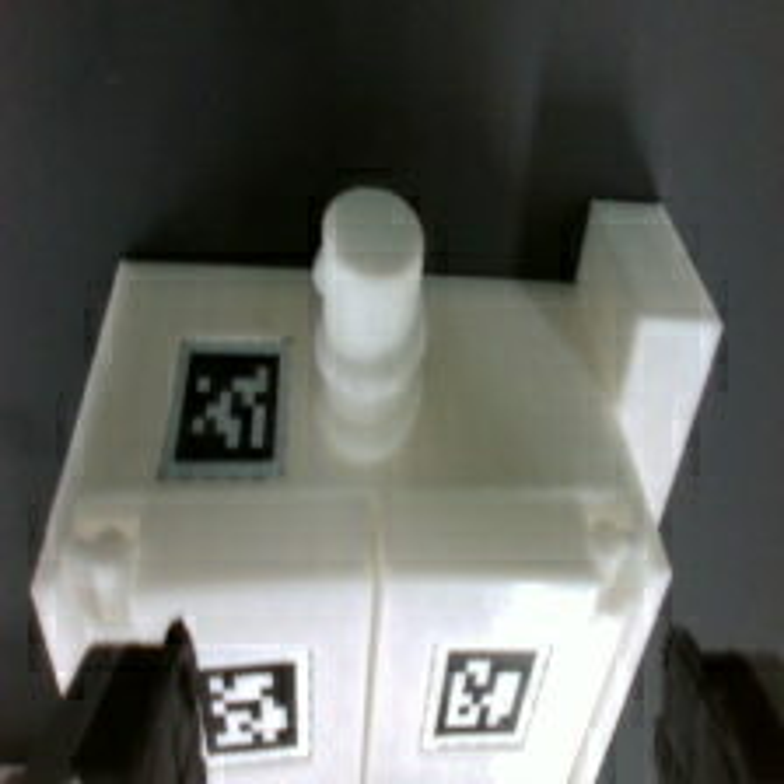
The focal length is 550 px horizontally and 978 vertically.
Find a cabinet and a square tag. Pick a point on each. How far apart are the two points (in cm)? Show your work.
Cabinet: pixel (491, 439), depth ~ 12.4 cm
Square tag: pixel (229, 397), depth ~ 12.1 cm
Offset in the image plane ~ 5.8 cm
Depth offset = 12.4 - 12.1 = 0.3 cm
Distance = sqrt(offset in the image plane**2 + depth offset**2) = sqrt(5.8**2 + 0.3**2) = 5.8 cm
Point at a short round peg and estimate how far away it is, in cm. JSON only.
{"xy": [369, 288], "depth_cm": 10.3}
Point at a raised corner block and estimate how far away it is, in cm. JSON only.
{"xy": [642, 264], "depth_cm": 13.5}
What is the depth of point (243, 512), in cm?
10.8
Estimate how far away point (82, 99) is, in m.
0.124
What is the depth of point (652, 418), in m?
0.135
